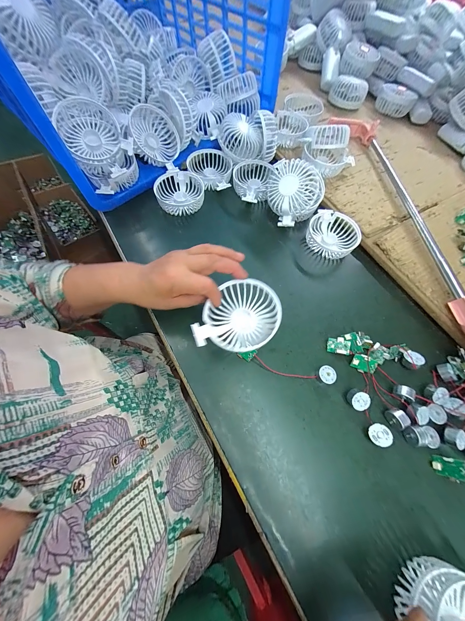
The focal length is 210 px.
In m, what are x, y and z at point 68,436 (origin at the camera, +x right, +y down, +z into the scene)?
(-0.150, 0.115, 0.196)

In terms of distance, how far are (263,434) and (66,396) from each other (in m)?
0.224

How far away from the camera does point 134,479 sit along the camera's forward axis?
0.779ft

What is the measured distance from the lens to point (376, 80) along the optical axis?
54.3 centimetres

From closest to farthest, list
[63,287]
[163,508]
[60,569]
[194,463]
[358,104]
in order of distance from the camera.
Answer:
[60,569] < [163,508] < [63,287] < [194,463] < [358,104]

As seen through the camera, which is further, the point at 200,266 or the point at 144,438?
the point at 144,438

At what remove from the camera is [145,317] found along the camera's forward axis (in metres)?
1.022

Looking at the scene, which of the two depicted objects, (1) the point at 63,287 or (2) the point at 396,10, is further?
(2) the point at 396,10

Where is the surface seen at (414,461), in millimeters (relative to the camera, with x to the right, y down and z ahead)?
(227, 188, 266)

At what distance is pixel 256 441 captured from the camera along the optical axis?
265mm

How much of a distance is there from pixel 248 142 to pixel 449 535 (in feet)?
2.136

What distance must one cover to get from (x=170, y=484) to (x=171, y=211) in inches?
16.71

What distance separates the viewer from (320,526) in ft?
0.775

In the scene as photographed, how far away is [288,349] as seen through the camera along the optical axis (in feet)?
1.034

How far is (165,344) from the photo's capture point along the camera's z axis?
311 millimetres

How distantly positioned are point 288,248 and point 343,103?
0.447 metres

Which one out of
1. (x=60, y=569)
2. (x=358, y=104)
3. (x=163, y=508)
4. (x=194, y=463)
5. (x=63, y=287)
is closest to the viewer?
(x=60, y=569)

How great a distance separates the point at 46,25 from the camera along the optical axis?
0.947 ft

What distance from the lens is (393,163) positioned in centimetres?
47.6

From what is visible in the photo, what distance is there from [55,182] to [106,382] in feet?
3.755

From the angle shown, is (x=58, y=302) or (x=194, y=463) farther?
(x=194, y=463)

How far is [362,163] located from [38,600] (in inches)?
28.46

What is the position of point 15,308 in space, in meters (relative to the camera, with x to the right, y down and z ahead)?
(-0.245, -0.002, 0.242)
